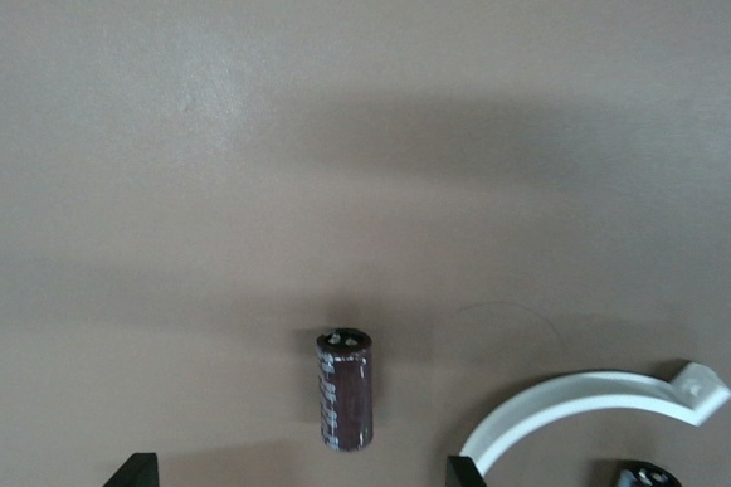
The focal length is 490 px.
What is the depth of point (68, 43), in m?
0.227
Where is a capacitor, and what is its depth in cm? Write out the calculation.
Location: (345, 389)
Edges: (343, 328), (346, 450)
Size in the image = √((346 − 343)² + (450 − 328)²) = 122 px
Actual size ≈ 6.7 cm
Depth = focal length × actual size ÷ size in the image = 490 × 6.7 ÷ 122 = 26.9 cm
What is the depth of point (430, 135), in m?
0.235
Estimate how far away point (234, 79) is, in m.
0.230
